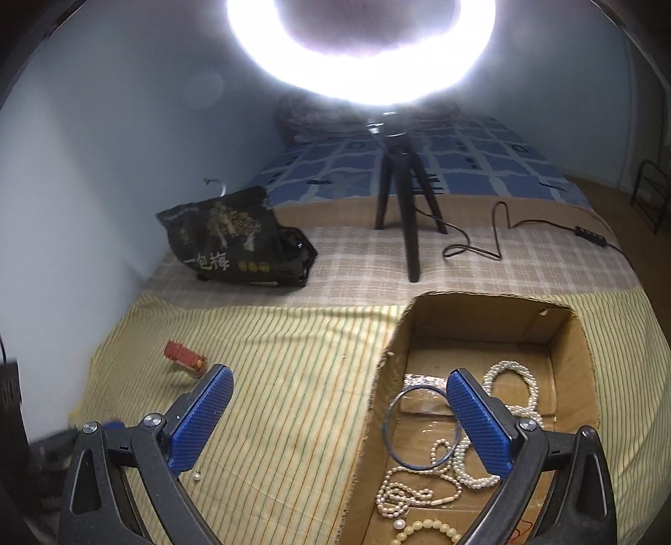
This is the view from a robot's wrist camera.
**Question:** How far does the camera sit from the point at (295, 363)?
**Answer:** 10.5 in

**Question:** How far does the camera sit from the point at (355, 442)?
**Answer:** 7.7 in

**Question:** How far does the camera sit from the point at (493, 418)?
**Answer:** 2.7 in

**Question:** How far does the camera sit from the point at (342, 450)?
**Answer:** 7.6 in

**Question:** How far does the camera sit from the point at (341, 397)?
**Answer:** 9.1 in

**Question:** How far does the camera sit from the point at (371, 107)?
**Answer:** 9.1 in

